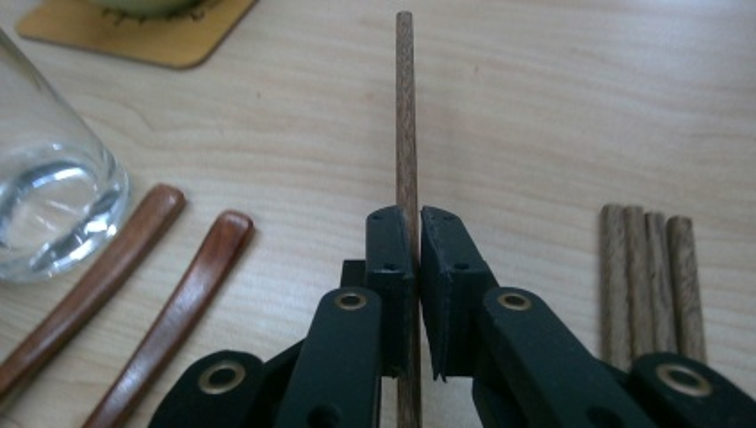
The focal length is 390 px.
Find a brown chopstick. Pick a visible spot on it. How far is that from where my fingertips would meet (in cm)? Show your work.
Where the fingertips would meet: pixel (407, 243), depth ≈ 11.2 cm
Brown chopstick: pixel (156, 213), depth ≈ 15.9 cm
Forward = object depth − fingertip depth = 15.9 − 11.2 = 4.7 cm
Right of the fingertips ≈ -10.0 cm
Down from the fingertips ≈ -0.9 cm
Straight-line distance = √(forward² + right² + down²) = √(4.7² + (-10.0)² + (-0.9)²) = 11.1 cm
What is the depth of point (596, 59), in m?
0.197
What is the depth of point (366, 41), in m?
0.217
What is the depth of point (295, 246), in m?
0.154
